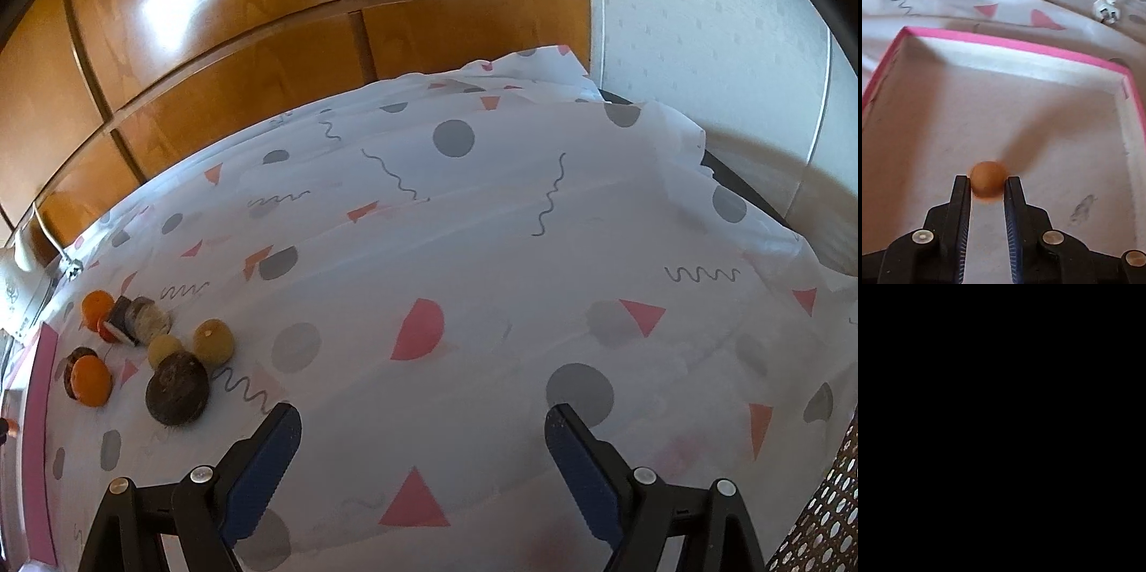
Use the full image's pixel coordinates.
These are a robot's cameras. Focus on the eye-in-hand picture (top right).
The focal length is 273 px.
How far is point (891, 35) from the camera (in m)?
0.23
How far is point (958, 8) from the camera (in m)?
0.27
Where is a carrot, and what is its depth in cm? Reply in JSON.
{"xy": [987, 178], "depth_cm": 12.8}
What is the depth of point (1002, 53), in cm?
20.7
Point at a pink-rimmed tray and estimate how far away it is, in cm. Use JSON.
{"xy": [1106, 129], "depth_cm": 19.5}
